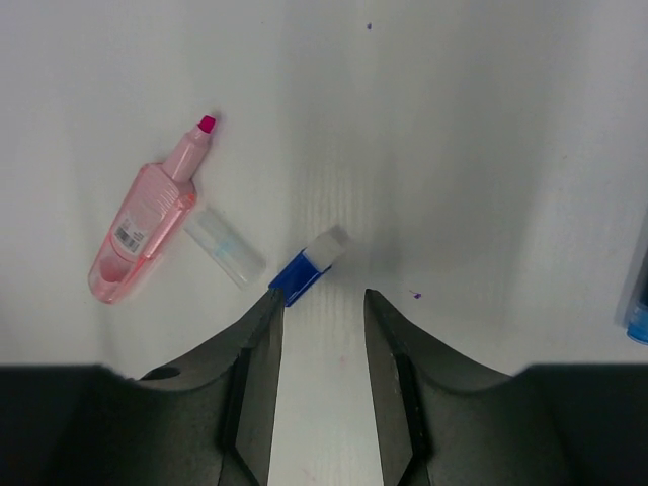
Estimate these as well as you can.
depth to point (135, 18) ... 16.7 centimetres
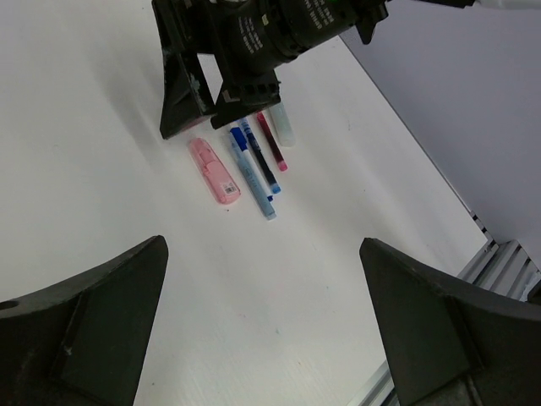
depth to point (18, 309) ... 7.0 centimetres
